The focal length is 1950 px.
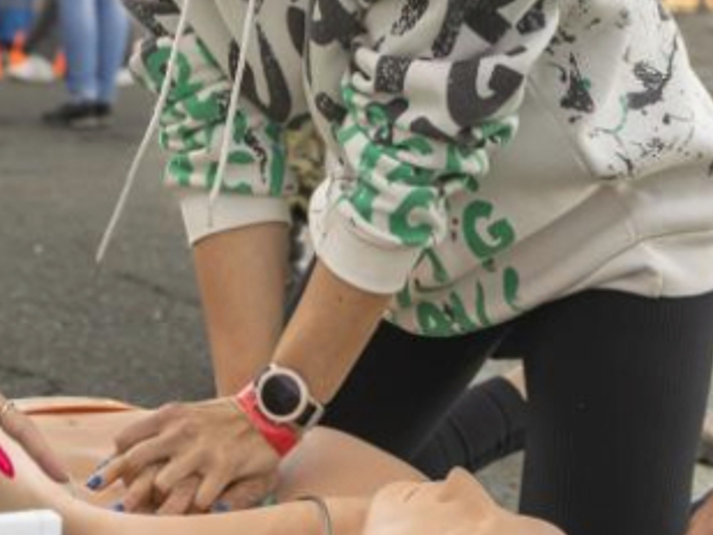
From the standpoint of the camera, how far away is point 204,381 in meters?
3.20

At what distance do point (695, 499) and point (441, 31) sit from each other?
37.6 inches

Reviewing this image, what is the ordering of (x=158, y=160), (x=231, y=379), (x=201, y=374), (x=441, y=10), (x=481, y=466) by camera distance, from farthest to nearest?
1. (x=158, y=160)
2. (x=201, y=374)
3. (x=481, y=466)
4. (x=231, y=379)
5. (x=441, y=10)

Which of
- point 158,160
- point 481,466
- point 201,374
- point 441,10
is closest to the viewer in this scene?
point 441,10

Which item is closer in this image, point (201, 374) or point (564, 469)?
point (564, 469)

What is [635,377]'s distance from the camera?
2.07 metres

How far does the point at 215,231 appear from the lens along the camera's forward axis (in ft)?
7.13

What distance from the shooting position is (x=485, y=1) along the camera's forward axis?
71.2 inches

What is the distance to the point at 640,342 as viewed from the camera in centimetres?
207

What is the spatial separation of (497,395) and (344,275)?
738 mm

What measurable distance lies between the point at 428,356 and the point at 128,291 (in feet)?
6.09

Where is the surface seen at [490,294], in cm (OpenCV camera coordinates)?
(14, 3, 210)

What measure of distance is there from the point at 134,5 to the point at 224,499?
631 mm

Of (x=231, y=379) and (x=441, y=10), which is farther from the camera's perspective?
(x=231, y=379)

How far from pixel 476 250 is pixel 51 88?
303 inches

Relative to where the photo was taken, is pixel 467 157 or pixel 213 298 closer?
pixel 467 157

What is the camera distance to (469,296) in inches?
83.4

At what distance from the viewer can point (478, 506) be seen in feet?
5.79

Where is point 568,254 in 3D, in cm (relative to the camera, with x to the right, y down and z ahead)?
(22, -1, 207)

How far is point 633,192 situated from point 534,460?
313 millimetres

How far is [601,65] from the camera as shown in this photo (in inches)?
79.7

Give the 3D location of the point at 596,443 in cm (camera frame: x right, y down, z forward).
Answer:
(25, 19, 208)

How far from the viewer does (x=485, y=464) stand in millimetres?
2566
